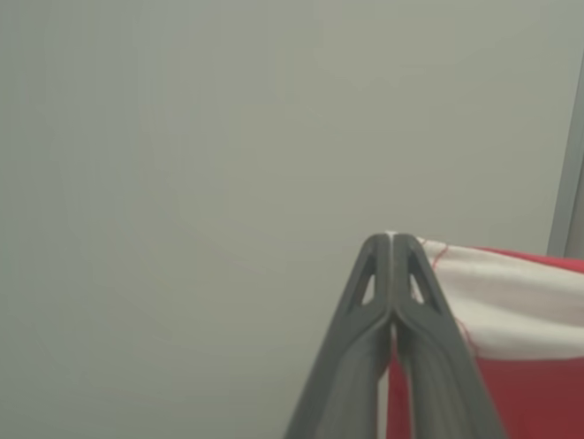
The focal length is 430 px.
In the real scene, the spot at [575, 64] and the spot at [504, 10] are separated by 11 cm, point to point.
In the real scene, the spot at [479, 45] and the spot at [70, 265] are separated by 45 cm, point to point.
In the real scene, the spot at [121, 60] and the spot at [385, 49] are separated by 23 cm, point to point.
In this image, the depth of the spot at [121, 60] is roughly 40 cm.
